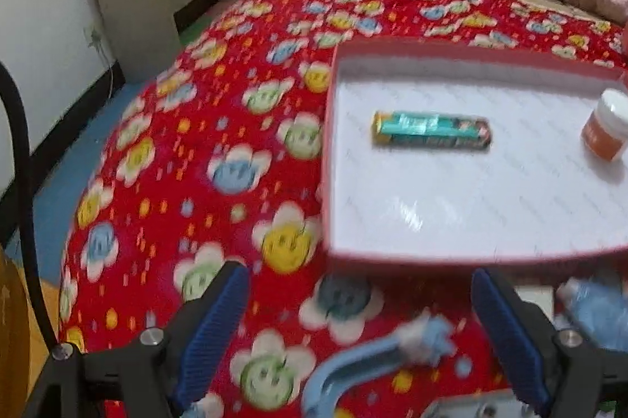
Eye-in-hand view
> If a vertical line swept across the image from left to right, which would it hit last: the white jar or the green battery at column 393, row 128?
the white jar
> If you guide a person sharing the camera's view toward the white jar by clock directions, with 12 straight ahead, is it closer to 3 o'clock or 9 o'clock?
3 o'clock
